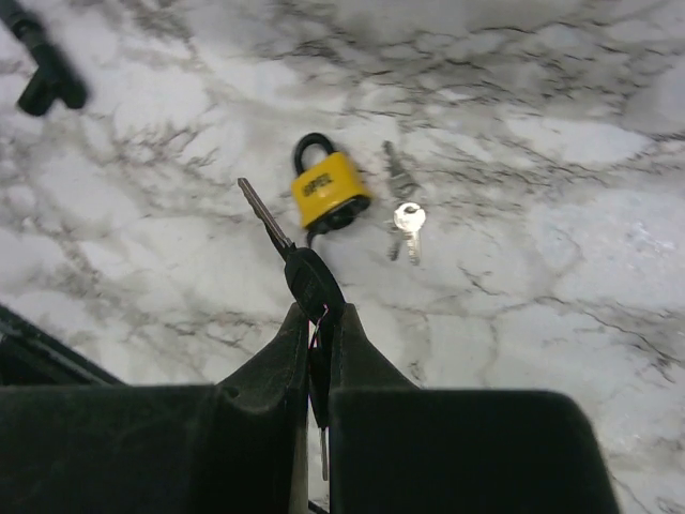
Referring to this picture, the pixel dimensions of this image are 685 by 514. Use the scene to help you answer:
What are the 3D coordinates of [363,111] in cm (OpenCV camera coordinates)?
(1.2, -10.2, 28.9)

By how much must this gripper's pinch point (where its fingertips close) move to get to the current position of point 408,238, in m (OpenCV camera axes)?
(0.048, -0.034, 0.130)

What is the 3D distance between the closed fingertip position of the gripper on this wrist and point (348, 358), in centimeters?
5.5

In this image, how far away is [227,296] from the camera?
0.33 metres

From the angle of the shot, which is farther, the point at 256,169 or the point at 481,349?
the point at 256,169

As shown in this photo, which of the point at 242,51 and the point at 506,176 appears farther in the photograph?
the point at 242,51

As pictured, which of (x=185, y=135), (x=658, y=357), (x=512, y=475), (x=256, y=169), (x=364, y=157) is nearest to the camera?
(x=512, y=475)

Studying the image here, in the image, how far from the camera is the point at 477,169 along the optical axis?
264 mm

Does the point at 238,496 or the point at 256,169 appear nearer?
the point at 238,496

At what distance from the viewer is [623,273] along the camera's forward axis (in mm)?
236

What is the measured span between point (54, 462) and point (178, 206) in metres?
0.34

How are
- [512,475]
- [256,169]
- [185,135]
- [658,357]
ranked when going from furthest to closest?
[185,135] > [256,169] > [658,357] > [512,475]

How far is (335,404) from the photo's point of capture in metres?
0.03

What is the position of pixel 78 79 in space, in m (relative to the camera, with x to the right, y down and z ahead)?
(-0.240, -0.162, 0.374)

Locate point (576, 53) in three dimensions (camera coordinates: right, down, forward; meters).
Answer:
(0.136, -0.121, 0.244)

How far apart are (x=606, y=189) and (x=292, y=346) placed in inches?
8.71

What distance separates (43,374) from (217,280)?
22.2cm

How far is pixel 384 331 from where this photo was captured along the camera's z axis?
284 millimetres

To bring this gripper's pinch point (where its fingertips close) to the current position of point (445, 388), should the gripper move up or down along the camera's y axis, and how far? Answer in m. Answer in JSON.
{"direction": "down", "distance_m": 0.063}

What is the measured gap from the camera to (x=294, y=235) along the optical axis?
0.31 metres

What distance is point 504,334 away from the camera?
0.26 m

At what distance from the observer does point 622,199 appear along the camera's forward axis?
23.7 centimetres

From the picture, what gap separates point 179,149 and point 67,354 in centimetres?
22.3

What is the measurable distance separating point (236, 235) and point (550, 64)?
0.24 meters

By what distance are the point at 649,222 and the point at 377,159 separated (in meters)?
0.17

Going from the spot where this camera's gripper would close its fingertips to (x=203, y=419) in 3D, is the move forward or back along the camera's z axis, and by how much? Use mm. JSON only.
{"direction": "back", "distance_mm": 115}

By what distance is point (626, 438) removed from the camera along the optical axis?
0.24 m
